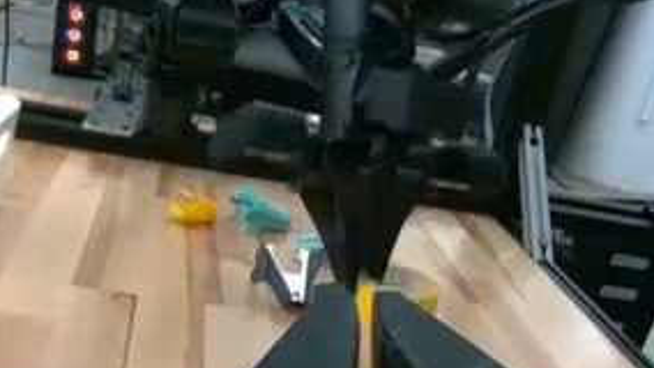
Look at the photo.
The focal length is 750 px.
**Q: distance between the spot at pixel x=586, y=226 and the spot at pixel x=346, y=173 in mm? Return JSON.**
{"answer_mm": 509}

**Quick check: how far is the spot at pixel x=335, y=350 from the spot at pixel x=134, y=8 in mm? Return JSON.**
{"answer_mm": 845}

**Of the spot at pixel x=143, y=134 and the spot at pixel x=279, y=272, which sits deeper in the scene? Return JSON.**
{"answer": "spot at pixel x=143, y=134"}

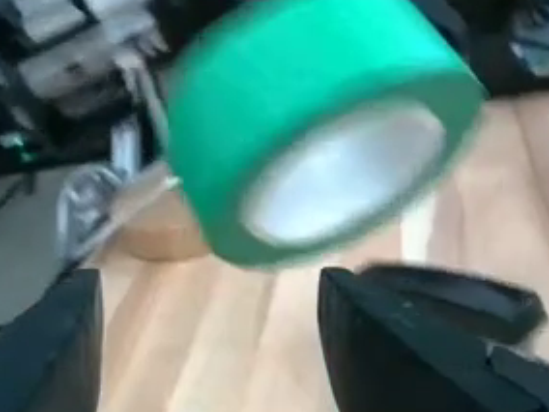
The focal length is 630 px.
**Q: distance between the spot at pixel x=432, y=327 and the spot at pixel x=546, y=387 in mm? Return JSON.**
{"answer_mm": 17}

**Quick check: how far is the spot at pixel x=524, y=194 from the spot at pixel x=412, y=37 in mm? Return JSON.**
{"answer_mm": 432}

**Of the spot at pixel x=412, y=37 and the spot at pixel x=306, y=275, which sits deeper in the scene? Return JSON.**
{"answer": "spot at pixel x=306, y=275"}

